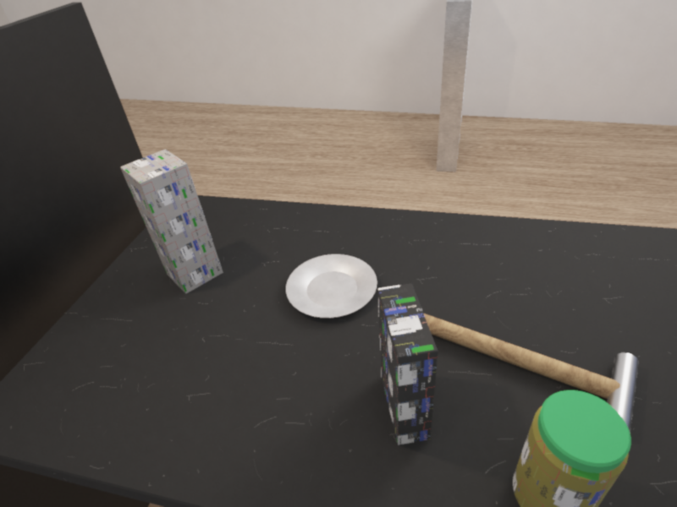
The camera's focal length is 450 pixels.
- Find the depth of the box seen at (173, 218). I need it in mm.
- approximately 695 mm
- What's the depth of point (520, 362) in this frame? I need it in mm.
- approximately 593 mm
- Estimate the camera's range to the hammer seen at (552, 368). I need it in mm.
- approximately 575 mm
- How far is the plate seen at (331, 286) from where the picture was taken? I need it in mm.
- approximately 753 mm
- How much distance separates the camera from point (90, 209)? I need it in mm.
- approximately 880 mm
